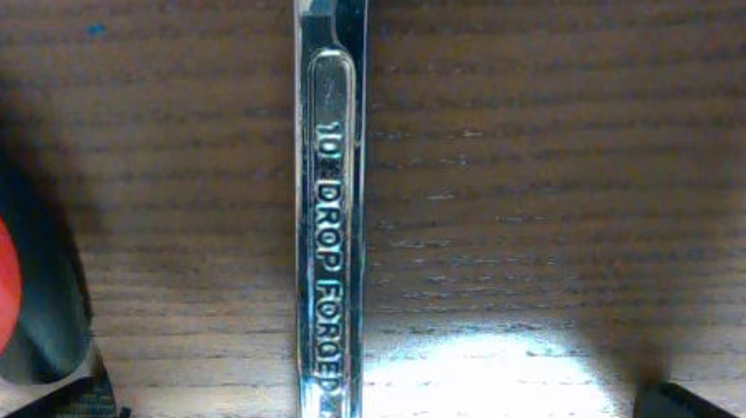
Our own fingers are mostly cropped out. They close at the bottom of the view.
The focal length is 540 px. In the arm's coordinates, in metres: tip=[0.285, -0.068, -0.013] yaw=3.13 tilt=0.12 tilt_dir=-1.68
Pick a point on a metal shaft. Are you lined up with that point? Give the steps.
Metal shaft: at (336, 417)
Spot straight below the gripper: (374, 410)
Error right in the picture: about -0.006 m
Error up in the picture: about 0.004 m
Picture right, in the arm's axes = (cos(yaw), sin(yaw)) = (cos(3.13), sin(3.13)) = (-1.000, 0.012)
Picture up, in the arm's axes = (-sin(yaw), cos(yaw)) = (-0.012, -1.000)
Move = error right * picture right + error up * picture up = -0.006 * (-1.000, 0.012) + 0.004 * (-0.012, -1.000) = (0.006, -0.004) m
New position = tip + move = (0.285, -0.068) + (0.006, -0.004) = (0.291, -0.072) m
Length of the move = sqrt(0.006^2 + (-0.004)^2) = 0.007 m
Lined up (within 0.02 m)? 0.007 < 0.02, so yes
